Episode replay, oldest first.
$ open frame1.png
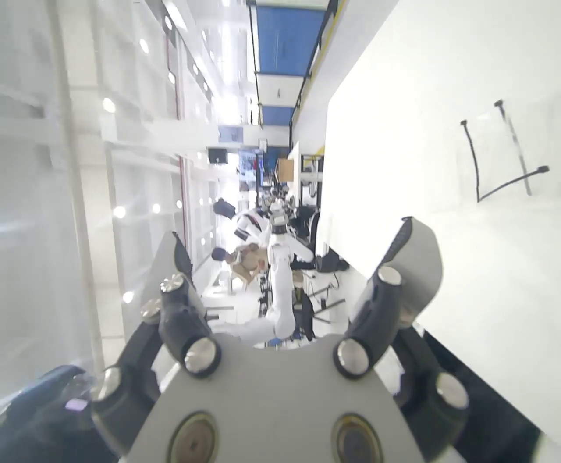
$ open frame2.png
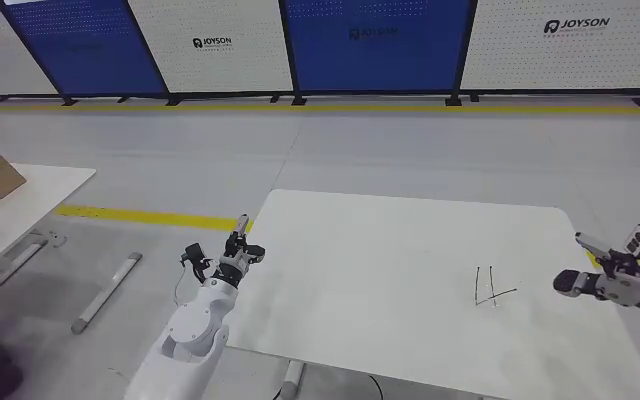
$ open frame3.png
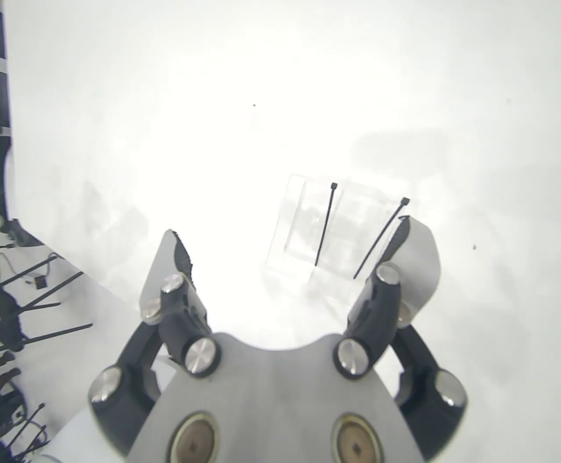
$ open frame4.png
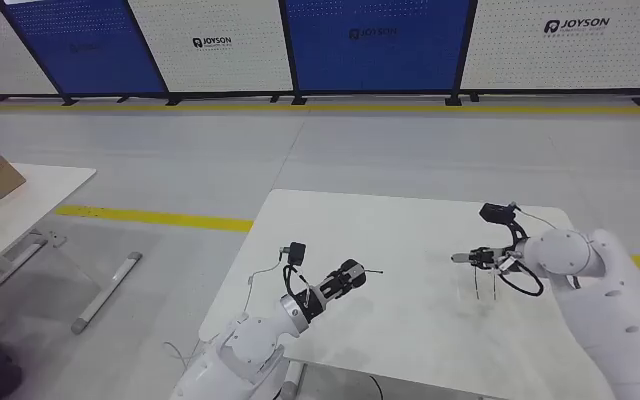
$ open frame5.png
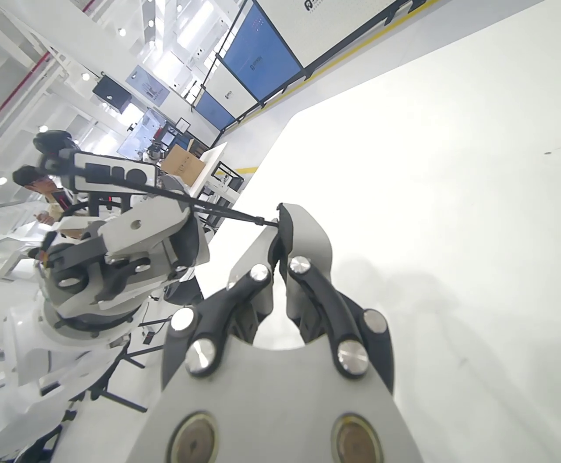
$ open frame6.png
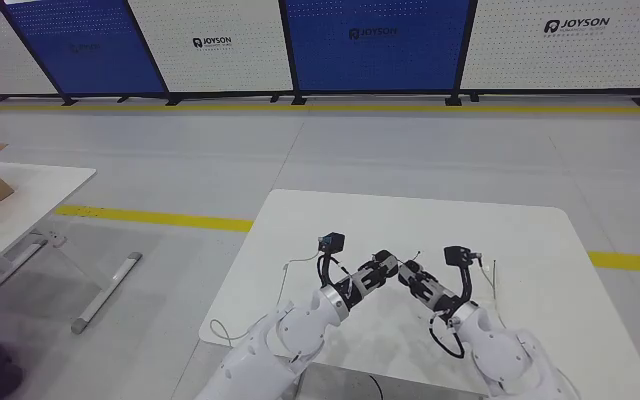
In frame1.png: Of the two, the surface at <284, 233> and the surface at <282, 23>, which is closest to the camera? the surface at <284, 233>
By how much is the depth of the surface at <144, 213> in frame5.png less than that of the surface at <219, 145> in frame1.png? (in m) 4.73 metres
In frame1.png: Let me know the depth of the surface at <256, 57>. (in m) about 3.12 metres
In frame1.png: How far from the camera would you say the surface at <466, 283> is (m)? about 0.25 metres
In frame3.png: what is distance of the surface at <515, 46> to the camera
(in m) about 0.14 metres
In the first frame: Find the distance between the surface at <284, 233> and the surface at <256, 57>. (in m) about 3.58 metres
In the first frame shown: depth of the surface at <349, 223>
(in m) about 0.61 metres
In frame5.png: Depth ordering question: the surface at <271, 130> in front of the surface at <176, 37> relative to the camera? yep
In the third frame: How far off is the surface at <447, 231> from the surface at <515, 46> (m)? about 0.14 metres
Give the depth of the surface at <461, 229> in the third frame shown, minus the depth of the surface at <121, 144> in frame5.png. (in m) -4.36 metres
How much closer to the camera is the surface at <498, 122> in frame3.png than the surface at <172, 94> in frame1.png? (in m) 4.24 metres
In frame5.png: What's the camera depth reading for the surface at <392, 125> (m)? about 0.30 metres
